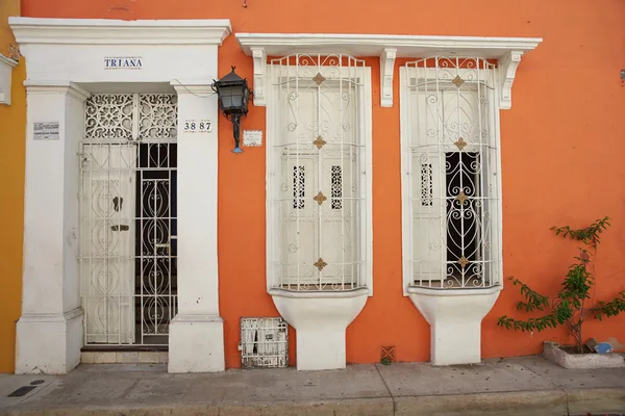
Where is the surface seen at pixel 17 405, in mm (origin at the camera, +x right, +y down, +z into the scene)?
(-2723, 1820, 3922)

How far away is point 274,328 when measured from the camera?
4.79 metres

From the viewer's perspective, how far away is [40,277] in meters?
4.68

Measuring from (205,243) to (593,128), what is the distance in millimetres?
4726

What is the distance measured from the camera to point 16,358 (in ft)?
15.1

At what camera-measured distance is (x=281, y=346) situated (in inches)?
189

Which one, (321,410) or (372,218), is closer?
(321,410)

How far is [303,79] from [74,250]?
130 inches

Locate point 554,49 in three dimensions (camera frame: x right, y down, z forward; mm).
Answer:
(2867, -1880, 5035)

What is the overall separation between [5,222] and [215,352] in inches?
108

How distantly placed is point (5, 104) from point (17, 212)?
121 cm

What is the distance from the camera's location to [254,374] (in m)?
4.59

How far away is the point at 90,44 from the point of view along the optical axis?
4.74 metres

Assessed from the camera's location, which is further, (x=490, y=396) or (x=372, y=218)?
(x=372, y=218)

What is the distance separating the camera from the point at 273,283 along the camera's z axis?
4.75m

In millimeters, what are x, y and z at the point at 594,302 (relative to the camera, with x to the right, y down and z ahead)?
(3340, 1118, 5043)

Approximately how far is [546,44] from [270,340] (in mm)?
4729

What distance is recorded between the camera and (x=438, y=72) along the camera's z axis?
4.94m

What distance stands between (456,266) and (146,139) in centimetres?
401

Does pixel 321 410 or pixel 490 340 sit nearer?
pixel 321 410

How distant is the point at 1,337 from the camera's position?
15.3 ft
